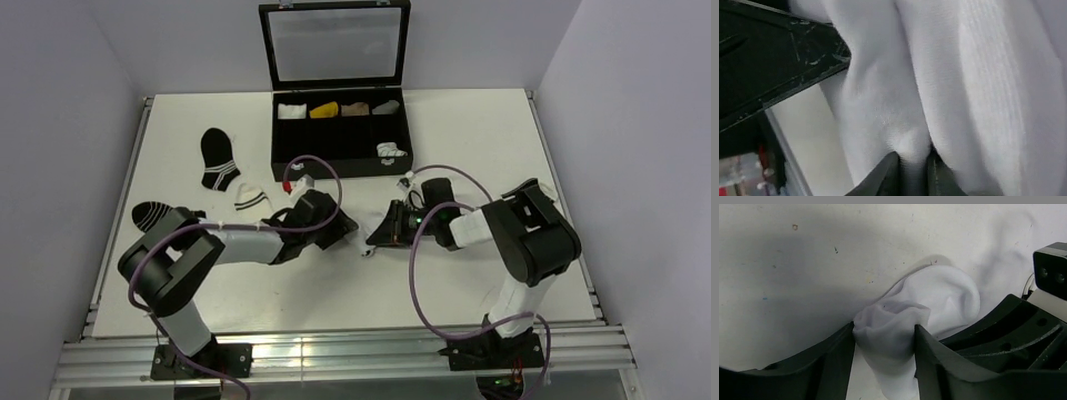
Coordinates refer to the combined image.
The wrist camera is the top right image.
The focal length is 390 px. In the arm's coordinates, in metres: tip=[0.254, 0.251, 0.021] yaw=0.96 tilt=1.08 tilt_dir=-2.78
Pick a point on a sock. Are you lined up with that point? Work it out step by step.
Sock: pixel (1031, 66)
Going straight down, the gripper lands at: (944, 154)
Error right in the image ~ 0.054 m
Error up in the image ~ 0.047 m
Image right, in the arm's axes = (cos(yaw), sin(yaw)) = (cos(0.96), sin(0.96)) = (0.574, 0.819)
Image up, in the arm's axes = (-sin(yaw), cos(yaw)) = (-0.819, 0.574)
Move = error right * image right + error up * image up = 0.054 * (0.574, 0.819) + 0.047 * (-0.819, 0.574) = (-0.007, 0.071) m
Goal = tip + move = (0.254, 0.251) + (-0.007, 0.071) = (0.247, 0.322) m
Length of the move = sqrt((-0.007)**2 + 0.071**2) = 0.071 m
Lined up (within 0.02 m)? 0.071 >= 0.02, so no
